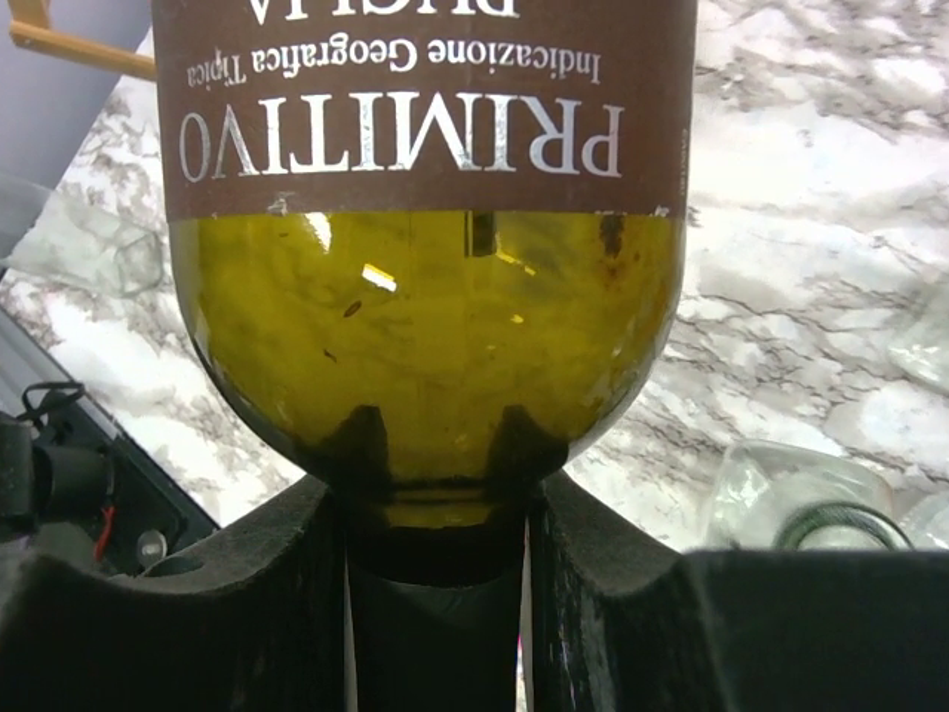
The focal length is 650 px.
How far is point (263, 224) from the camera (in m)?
0.08
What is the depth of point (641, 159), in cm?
8.6
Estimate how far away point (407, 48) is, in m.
0.07
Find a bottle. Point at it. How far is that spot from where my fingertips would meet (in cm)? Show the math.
Where the fingertips would meet: at (448, 442), depth ~ 14.9 cm
Bottle: at (426, 149), depth ~ 7.6 cm
Ahead = object depth - fingertip depth = 7.6 - 14.9 = -7.3 cm
Right of the fingertips ~ 0.0 cm
Down from the fingertips ~ -4.4 cm
Total distance = sqrt(ahead**2 + right**2 + down**2) = sqrt((-7.3)**2 + 0.0**2 + (-4.4)**2) = 8.5 cm
